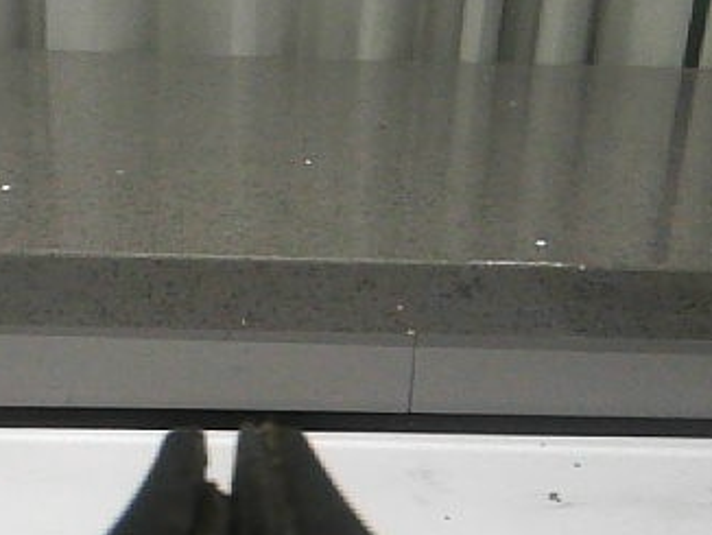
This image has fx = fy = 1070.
### If you measured straight from the spot at <16, 422> to the spot at <680, 304> with a ruler, what would you get? Answer in a sentence.
distance from the spot at <16, 422> to the spot at <680, 304> is roughly 34.1 centimetres

### Which sits further from the lens, the spot at <575, 252> or the spot at <79, 509>? Answer in a sentence.
Of the spot at <79, 509> and the spot at <575, 252>, the one sitting further away is the spot at <575, 252>.

### how far the spot at <53, 197> from the spot at <79, 509>
Answer in a sentence.
A string stretched from the spot at <53, 197> to the spot at <79, 509> would measure 19.7 centimetres.

### Distance of the spot at <680, 304> from the lens? Answer in a sentence.
The spot at <680, 304> appears at a camera distance of 55.4 centimetres.

### Give me the range from the camera to the spot at <16, 422>. Tell me briefly.
The depth of the spot at <16, 422> is 54.3 centimetres.

### Say the depth of the spot at <53, 197>. Answer in a sentence.
The z-distance from the camera to the spot at <53, 197> is 59.1 centimetres.

### For this image, is the camera closer to the spot at <77, 446> or not, when compared with the spot at <20, 7>? (Y/N)
Y

